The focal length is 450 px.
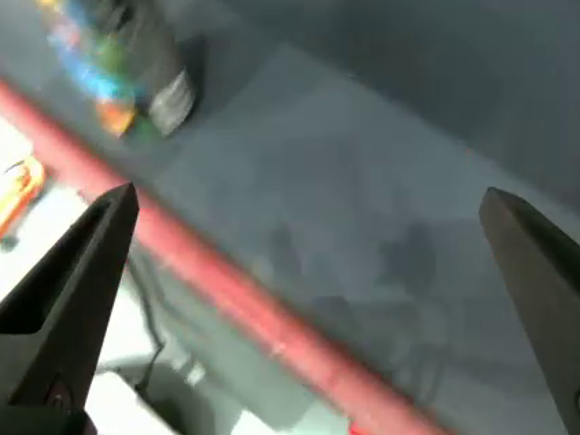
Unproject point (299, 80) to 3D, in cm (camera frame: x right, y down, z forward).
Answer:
(0.7, -9.8, 32.0)

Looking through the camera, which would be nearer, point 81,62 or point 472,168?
point 81,62

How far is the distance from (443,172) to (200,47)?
0.644 ft

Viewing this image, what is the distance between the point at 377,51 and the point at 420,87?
41mm

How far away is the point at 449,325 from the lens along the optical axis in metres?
0.26

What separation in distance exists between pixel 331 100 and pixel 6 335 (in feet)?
0.89

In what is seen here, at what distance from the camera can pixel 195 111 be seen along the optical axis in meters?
0.31

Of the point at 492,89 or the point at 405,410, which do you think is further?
the point at 492,89

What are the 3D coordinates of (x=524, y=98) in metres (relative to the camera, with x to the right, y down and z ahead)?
(0.158, -0.081, 0.303)

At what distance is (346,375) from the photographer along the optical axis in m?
0.26

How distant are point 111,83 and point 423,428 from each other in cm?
25.4

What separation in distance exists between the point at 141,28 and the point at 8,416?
19.7 centimetres

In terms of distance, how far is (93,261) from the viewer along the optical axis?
9.2 cm

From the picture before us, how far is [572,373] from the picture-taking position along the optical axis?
3.44 inches

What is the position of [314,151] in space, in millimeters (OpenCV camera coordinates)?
(16, -44, 301)

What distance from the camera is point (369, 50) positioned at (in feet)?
1.06

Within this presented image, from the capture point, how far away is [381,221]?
0.28 metres

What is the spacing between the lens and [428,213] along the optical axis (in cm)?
28.4

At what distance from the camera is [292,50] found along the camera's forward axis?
327 mm
